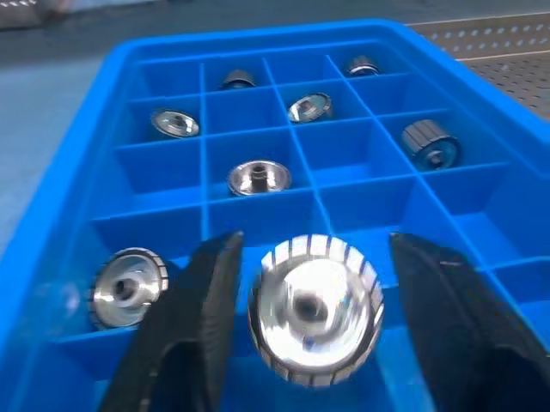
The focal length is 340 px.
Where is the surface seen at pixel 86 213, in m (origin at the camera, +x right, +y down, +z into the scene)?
(-0.082, 0.002, 0.146)

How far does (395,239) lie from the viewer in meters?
0.11

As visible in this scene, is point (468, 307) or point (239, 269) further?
point (239, 269)

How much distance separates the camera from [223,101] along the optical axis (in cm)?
23.3

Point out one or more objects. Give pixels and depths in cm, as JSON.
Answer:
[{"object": "roller", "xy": [314, 309], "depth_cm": 9.3}]

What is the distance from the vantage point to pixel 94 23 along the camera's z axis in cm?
47.5

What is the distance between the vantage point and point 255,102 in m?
0.24

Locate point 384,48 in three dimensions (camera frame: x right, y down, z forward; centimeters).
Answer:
(9.0, -13.3, 27.9)

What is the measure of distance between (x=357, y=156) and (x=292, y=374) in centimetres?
15.8

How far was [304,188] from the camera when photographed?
0.16 m

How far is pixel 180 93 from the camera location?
0.27 meters

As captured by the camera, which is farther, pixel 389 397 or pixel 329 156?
pixel 329 156

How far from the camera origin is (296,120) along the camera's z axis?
233 millimetres

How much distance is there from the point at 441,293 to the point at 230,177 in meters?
0.13

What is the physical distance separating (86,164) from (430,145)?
18.3 centimetres

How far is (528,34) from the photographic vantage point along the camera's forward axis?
0.36m

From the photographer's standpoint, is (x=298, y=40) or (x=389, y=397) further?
(x=298, y=40)

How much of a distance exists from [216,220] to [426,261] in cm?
10.0
